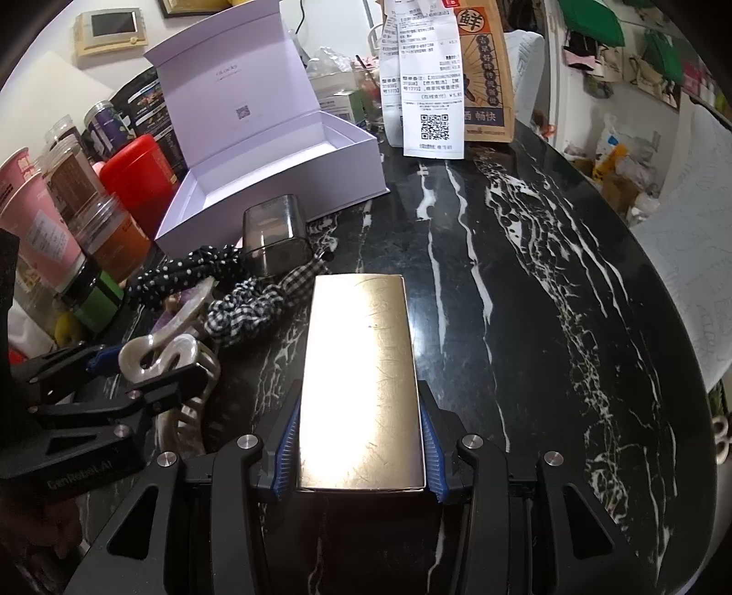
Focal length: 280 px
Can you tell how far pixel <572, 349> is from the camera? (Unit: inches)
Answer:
5.0 in
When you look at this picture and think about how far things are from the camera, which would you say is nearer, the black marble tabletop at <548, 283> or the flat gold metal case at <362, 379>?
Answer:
The flat gold metal case
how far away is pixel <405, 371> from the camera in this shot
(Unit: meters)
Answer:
0.106 m
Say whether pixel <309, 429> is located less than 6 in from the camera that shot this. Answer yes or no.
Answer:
Yes
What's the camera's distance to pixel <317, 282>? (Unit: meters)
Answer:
0.135 m
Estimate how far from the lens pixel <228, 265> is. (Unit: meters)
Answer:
0.183 m
